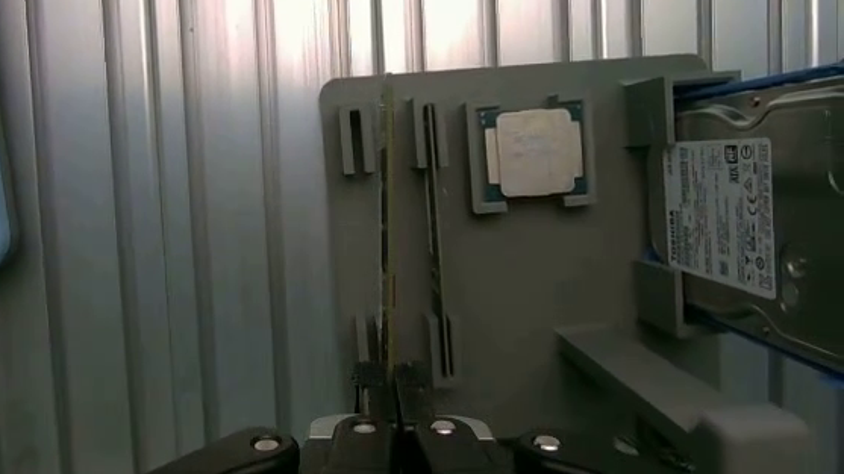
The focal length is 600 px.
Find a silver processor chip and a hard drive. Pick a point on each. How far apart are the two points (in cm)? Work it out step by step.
Silver processor chip: pixel (535, 152), depth ≈ 30.0 cm
Hard drive: pixel (738, 223), depth ≈ 24.0 cm
Offset in the image plane ≈ 7.3 cm
Depth offset = 30.0 - 24.0 = 6.0 cm
Total distance = sqrt(offset in the image plane^2 + depth offset^2) = sqrt(7.3^2 + 6.0^2) = 9.4 cm
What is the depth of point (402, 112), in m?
0.309
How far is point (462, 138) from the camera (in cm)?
30.9
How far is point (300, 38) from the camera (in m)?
0.315
